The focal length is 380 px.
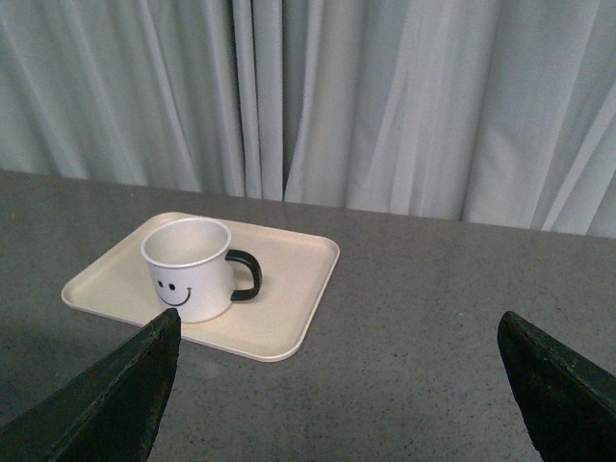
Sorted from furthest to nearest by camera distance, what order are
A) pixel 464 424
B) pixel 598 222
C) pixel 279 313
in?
pixel 598 222, pixel 279 313, pixel 464 424

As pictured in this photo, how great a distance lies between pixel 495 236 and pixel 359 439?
0.387 metres

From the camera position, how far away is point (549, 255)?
0.526 metres

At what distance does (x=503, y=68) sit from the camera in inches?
18.61

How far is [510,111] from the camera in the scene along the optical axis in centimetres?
48.8

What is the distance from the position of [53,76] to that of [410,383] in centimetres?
76.2

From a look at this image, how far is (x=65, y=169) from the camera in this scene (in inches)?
30.44

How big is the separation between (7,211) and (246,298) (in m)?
0.515

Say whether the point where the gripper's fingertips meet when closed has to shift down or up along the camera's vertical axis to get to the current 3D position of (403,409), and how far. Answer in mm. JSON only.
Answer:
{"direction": "down", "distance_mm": 132}

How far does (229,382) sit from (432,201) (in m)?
0.422

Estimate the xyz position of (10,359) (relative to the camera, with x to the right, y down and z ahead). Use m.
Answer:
(-0.304, 0.126, 0.386)

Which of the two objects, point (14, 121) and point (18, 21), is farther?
point (14, 121)

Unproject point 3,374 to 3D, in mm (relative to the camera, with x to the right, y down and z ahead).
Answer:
(-298, 136, 371)

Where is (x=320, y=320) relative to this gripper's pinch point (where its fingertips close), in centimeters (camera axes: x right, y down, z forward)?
(0.5, 7.2, 33.0)

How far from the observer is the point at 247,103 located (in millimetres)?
583

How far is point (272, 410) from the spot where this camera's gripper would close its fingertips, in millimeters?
273

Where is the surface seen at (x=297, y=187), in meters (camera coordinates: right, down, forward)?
(-0.018, -0.082, 0.650)

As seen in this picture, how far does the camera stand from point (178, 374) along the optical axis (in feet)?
1.207

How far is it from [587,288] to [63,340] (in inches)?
24.21

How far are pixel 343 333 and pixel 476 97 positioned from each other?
1.203ft

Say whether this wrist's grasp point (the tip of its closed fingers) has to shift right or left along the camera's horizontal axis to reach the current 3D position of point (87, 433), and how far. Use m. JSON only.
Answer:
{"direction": "left", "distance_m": 0.045}

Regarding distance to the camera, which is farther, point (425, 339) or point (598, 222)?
point (598, 222)

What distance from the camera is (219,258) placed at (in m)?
0.384

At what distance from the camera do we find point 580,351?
0.389 metres

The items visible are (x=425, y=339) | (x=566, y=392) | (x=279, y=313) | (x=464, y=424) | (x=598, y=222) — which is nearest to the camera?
(x=566, y=392)

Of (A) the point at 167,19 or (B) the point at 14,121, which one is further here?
(B) the point at 14,121

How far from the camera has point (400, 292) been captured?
18.46 inches
